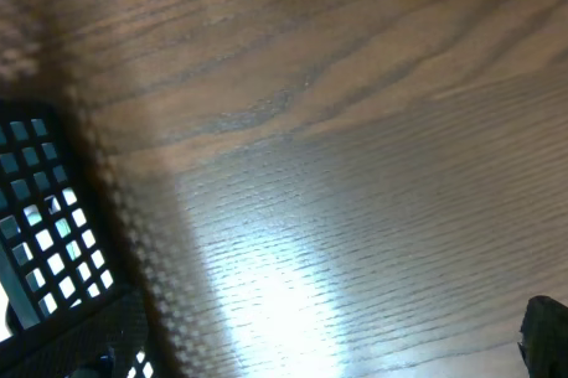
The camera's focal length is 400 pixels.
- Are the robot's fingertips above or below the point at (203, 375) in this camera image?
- The robot's fingertips appear above the point at (203, 375) in the camera image.
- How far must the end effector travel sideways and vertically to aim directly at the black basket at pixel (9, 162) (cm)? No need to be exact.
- 14 cm to the left and 1 cm up, roughly.
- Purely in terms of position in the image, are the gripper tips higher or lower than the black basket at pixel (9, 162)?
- The gripper tips are lower in the image.
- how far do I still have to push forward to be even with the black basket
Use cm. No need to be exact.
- Around 8 cm to go.
